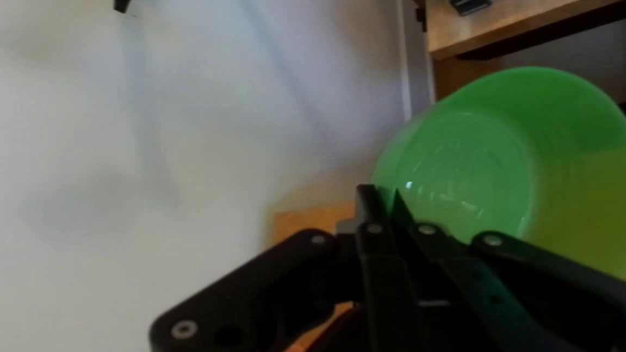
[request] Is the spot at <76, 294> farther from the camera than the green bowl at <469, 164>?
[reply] Yes
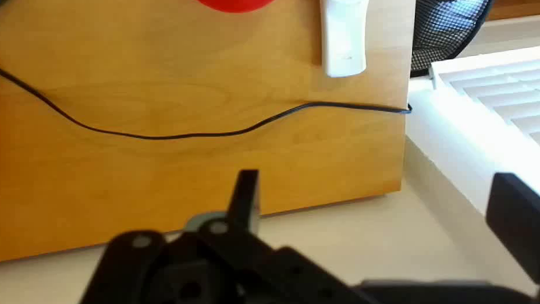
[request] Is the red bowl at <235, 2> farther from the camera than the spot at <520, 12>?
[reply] No
